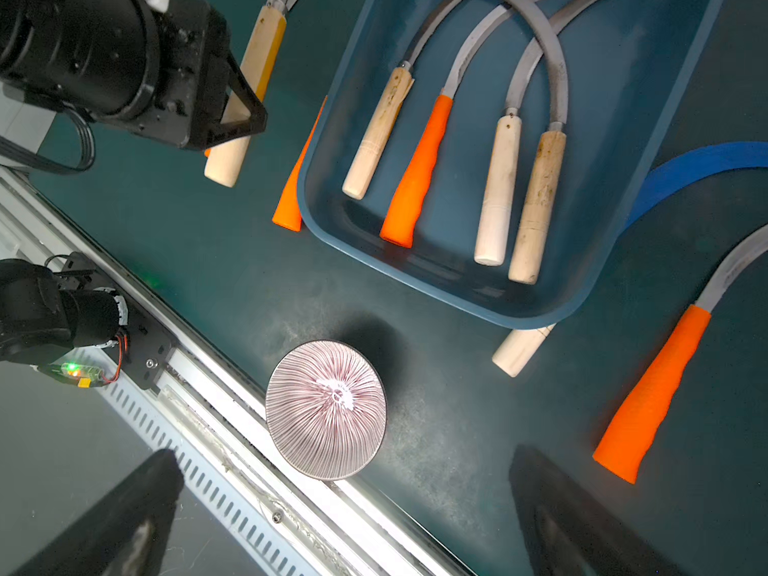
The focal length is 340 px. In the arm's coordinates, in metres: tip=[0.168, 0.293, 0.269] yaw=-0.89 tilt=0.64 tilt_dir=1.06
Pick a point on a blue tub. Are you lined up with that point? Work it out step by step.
Blue tub: at (632, 41)
Spot straight below the gripper: (404, 364)
Offset right in the picture ≈ 0.208 m
Offset up in the picture ≈ 0.276 m
Picture right, in the arm's axes = (cos(yaw), sin(yaw)) = (cos(-0.89), sin(-0.89)) = (0.629, -0.777)
Picture up, in the arm's axes = (-sin(yaw), cos(yaw)) = (0.777, 0.629)
Move = offset right × picture right + offset up × picture up = 0.208 × (0.629, -0.777) + 0.276 × (0.777, 0.629) = (0.345, 0.012) m
Target = tip + move = (0.168, 0.293) + (0.345, 0.012) = (0.513, 0.305) m
Distance to move = √(0.345² + 0.012²) = 0.345 m
Lined up (within 0.02 m)? 0.345 ≥ 0.02, so no
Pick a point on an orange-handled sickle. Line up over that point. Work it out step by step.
Orange-handled sickle: at (416, 181)
Spot straight below the gripper: (404, 364)
Offset right in the picture ≈ 0.015 m
Offset up in the picture ≈ 0.165 m
Picture right, in the arm's axes = (cos(yaw), sin(yaw)) = (cos(-0.89), sin(-0.89)) = (0.629, -0.777)
Picture up, in the arm's axes = (-sin(yaw), cos(yaw)) = (0.777, 0.629)
Move = offset right × picture right + offset up × picture up = 0.015 × (0.629, -0.777) + 0.165 × (0.777, 0.629) = (0.138, 0.092) m
Target = tip + move = (0.168, 0.293) + (0.138, 0.092) = (0.306, 0.385) m
Distance to move = √(0.138² + 0.092²) = 0.166 m
Already lined up (within 0.02 m)? 0.166 ≥ 0.02, so no
